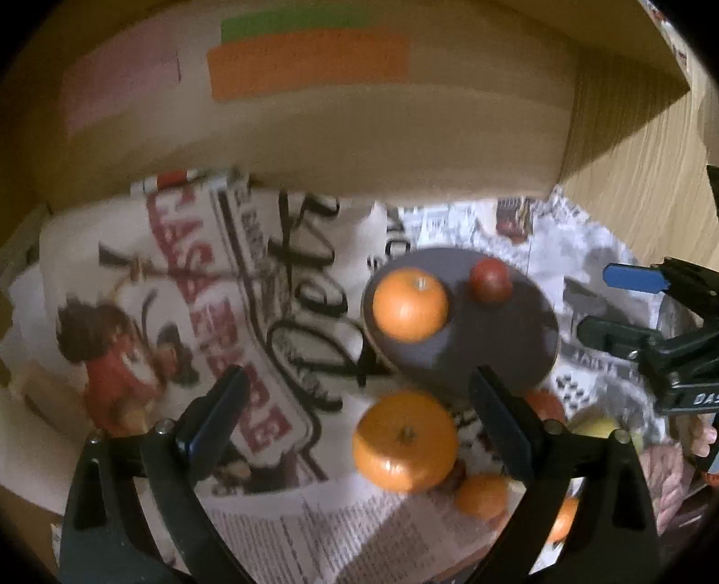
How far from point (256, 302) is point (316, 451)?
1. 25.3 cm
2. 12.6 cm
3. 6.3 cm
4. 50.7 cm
2
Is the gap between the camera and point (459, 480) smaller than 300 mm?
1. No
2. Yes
2
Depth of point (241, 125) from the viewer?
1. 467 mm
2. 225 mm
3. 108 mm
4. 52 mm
2
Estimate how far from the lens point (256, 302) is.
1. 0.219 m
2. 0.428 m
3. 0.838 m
1
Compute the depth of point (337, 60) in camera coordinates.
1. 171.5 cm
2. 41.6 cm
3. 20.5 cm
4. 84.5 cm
3
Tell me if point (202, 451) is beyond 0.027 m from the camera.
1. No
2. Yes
2
